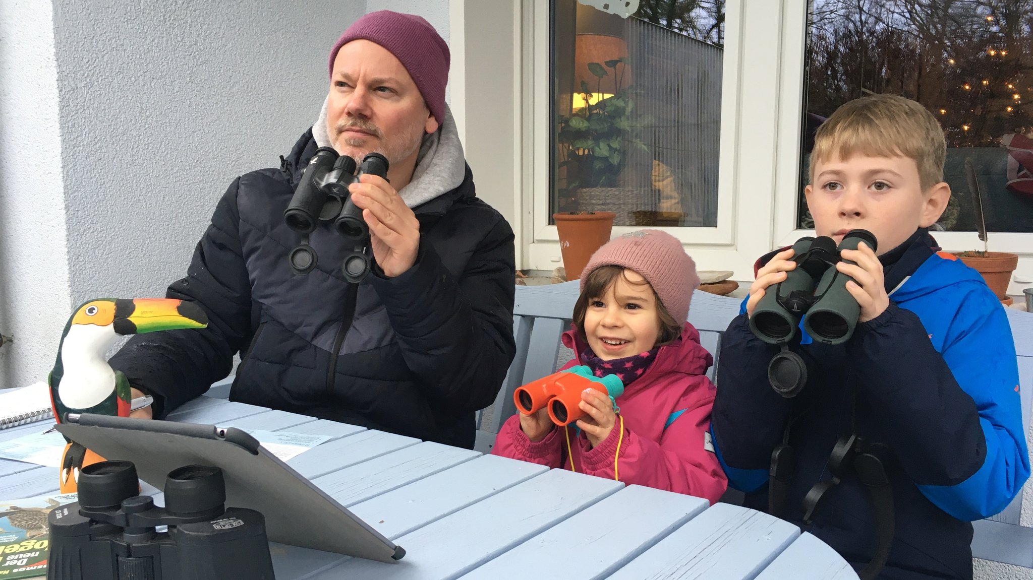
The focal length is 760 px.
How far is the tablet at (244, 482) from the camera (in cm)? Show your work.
Endpoints: (76, 415), (395, 561)
Real span ≈ 31.2 cm
Span in pixels = sqrt((395 - 76)^2 + (561 - 415)^2) = 351 px
Distance = focal length * real span / span in pixels = 760 * 31.2 / 351 = 67.6 cm
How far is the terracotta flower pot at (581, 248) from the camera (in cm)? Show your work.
Endpoints: (578, 213), (578, 278)
Real span ≈ 19.9 cm
Span in pixels = 278 - 213 = 65 px
Distance = focal length * real span / span in pixels = 760 * 19.9 / 65 = 232.7 cm
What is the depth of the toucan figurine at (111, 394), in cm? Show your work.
Endpoints: (200, 307), (60, 489)
Real span ≈ 30.3 cm
Span in pixels = sqrt((200 - 60)^2 + (489 - 307)^2) = 230 px
Distance = focal length * real span / span in pixels = 760 * 30.3 / 230 = 100.1 cm
